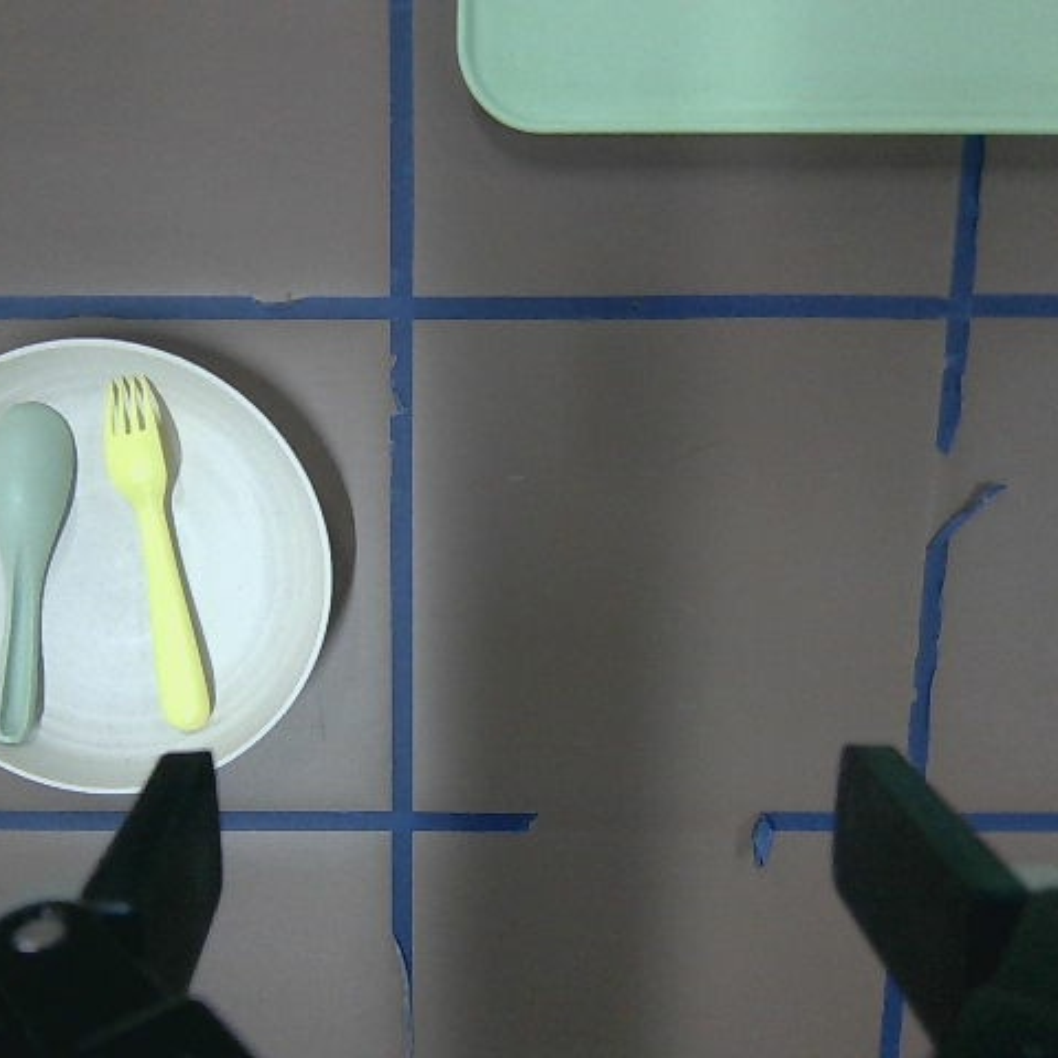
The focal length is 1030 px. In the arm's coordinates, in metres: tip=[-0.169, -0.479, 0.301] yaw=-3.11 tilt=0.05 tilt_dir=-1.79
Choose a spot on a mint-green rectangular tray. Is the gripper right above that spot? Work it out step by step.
Mint-green rectangular tray: at (547, 65)
Spot straight below the gripper: (483, 507)
Error right in the picture ≈ 0.029 m
Error up in the picture ≈ 0.182 m
Picture right, in the arm's axes = (cos(yaw), sin(yaw)) = (cos(-3.11), sin(-3.11)) = (-1.000, -0.032)
Picture up, in the arm's axes = (-sin(yaw), cos(yaw)) = (0.032, -1.000)
Move = error right × picture right + error up × picture up = 0.029 × (-1.000, -0.032) + 0.182 × (0.032, -1.000) = (-0.023, -0.183) m
New position = tip + move = (-0.169, -0.479) + (-0.023, -0.183) = (-0.192, -0.662) m
Length of the move = √((-0.023)² + (-0.183)²) = 0.184 m
Lined up (within 0.02 m)? 0.184 ≥ 0.02, so no
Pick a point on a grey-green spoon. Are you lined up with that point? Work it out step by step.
Grey-green spoon: at (31, 441)
Spot straight below the gripper: (483, 507)
Error right in the picture ≈ -0.193 m
Error up in the picture ≈ 0.033 m
Picture right, in the arm's axes = (cos(yaw), sin(yaw)) = (cos(-3.11), sin(-3.11)) = (-1.000, -0.032)
Picture up, in the arm's axes = (-sin(yaw), cos(yaw)) = (0.032, -1.000)
Move = error right × picture right + error up × picture up = -0.193 × (-1.000, -0.032) + 0.033 × (0.032, -1.000) = (0.194, -0.027) m
New position = tip + move = (-0.169, -0.479) + (0.194, -0.027) = (0.025, -0.506) m
Length of the move = √(0.194² + (-0.027)²) = 0.196 m
Lined up (within 0.02 m)? 0.196 ≥ 0.02, so no
